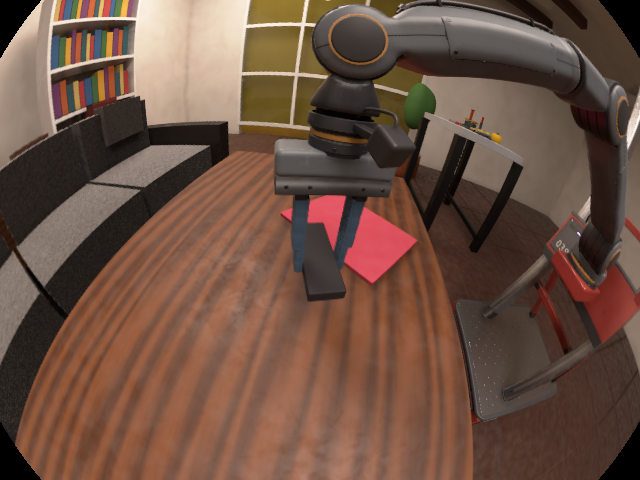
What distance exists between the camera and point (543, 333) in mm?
846

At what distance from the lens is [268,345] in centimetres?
33.2

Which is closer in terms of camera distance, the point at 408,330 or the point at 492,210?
the point at 408,330

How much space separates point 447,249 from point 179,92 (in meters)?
4.022

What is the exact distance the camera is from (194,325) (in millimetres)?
331

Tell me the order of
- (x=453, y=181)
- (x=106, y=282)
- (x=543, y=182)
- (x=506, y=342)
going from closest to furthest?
(x=106, y=282) < (x=506, y=342) < (x=453, y=181) < (x=543, y=182)

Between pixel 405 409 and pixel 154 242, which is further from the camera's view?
pixel 154 242

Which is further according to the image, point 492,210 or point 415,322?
point 492,210

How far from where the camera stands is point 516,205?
2.639 m

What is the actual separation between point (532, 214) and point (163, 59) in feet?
20.454

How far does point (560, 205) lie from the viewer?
247.7 centimetres

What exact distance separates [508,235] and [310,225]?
2441 mm

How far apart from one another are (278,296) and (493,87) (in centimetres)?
370.4

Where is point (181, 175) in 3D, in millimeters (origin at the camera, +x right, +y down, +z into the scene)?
(-836, -389, 1118)

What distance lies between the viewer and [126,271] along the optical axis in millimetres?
378

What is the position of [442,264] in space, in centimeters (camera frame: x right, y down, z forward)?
(78.5, 15.7, 126.6)

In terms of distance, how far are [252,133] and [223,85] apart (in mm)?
921

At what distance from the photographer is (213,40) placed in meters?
2.019

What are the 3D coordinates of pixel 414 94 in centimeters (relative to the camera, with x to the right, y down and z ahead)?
(95.8, -147.5, 176.8)

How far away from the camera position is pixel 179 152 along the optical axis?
3.995 ft

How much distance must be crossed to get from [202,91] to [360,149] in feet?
12.241

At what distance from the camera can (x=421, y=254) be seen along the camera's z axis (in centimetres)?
56.7

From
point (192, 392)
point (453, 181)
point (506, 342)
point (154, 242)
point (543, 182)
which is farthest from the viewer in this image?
point (543, 182)
